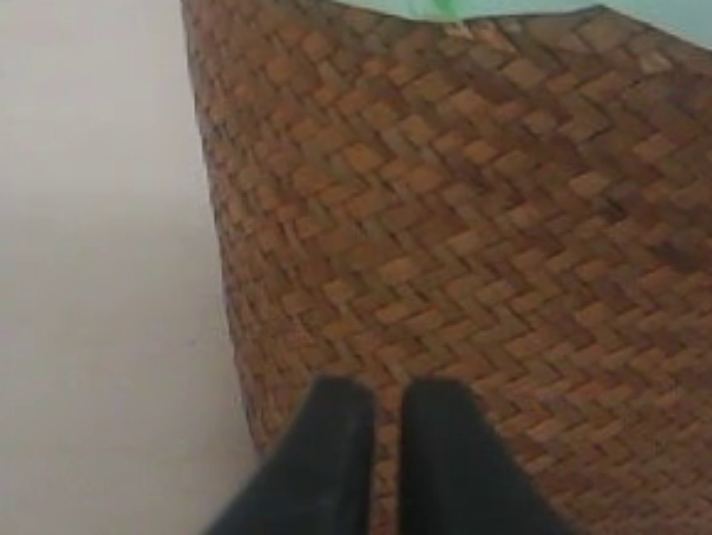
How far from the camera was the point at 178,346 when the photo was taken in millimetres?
345

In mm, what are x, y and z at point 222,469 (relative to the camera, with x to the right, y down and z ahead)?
(-33, 50, 308)

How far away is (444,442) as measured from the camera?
0.330ft

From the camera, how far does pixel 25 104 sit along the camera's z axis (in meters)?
0.45

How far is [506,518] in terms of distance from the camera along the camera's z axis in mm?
92

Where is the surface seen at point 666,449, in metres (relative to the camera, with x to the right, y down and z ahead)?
(0.060, 0.035, 0.237)

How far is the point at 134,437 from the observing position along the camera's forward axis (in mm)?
316

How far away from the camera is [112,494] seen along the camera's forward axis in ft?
0.98

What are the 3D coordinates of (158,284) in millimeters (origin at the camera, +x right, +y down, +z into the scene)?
(-59, 5, 368)

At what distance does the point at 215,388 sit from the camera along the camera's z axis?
0.33 metres

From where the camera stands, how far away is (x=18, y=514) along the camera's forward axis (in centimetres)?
29.4

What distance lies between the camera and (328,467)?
100 mm
